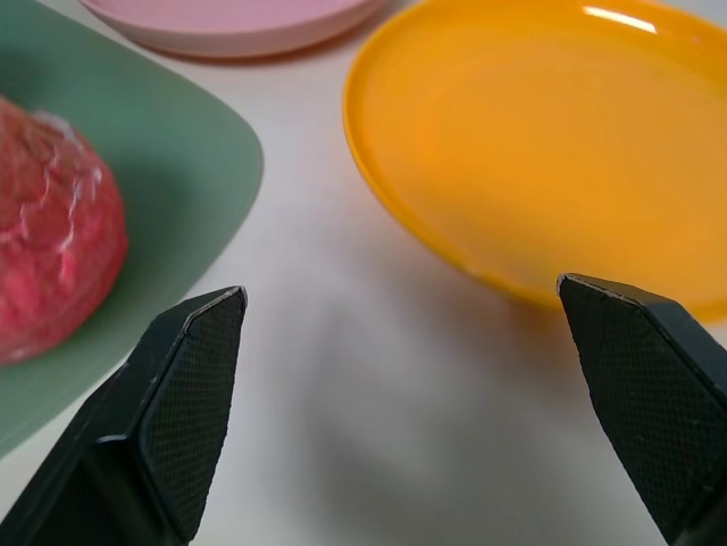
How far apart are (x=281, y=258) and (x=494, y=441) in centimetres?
9.4

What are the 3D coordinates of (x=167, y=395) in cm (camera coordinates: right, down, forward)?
(-2.7, 1.7, 6.3)

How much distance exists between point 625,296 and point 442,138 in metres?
0.13

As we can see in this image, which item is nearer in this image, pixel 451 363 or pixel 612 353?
pixel 612 353

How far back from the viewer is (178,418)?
6.6cm

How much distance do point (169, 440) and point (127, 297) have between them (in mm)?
105

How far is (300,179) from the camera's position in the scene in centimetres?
18.8

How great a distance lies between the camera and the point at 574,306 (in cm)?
9.5

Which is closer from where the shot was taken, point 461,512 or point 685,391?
point 685,391

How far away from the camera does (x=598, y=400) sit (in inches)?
3.39

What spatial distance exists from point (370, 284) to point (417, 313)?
1.9cm

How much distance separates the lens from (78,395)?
0.442 ft

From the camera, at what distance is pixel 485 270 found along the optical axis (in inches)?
5.84

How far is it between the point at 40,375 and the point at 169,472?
0.10 m

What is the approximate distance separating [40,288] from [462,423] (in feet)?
0.40

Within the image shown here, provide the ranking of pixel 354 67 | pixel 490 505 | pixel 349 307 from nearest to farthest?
pixel 490 505 < pixel 349 307 < pixel 354 67

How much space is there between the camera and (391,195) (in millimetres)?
171

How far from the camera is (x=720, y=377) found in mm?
60

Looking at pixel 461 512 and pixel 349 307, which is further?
pixel 349 307

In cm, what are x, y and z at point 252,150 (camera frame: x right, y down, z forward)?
(-4.6, -5.4, 19.7)

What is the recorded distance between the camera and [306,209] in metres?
0.18

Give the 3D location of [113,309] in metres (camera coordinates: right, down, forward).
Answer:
(-0.082, 0.013, 0.150)

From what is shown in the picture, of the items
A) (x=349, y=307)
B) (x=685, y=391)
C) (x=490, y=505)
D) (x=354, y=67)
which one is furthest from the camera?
(x=354, y=67)
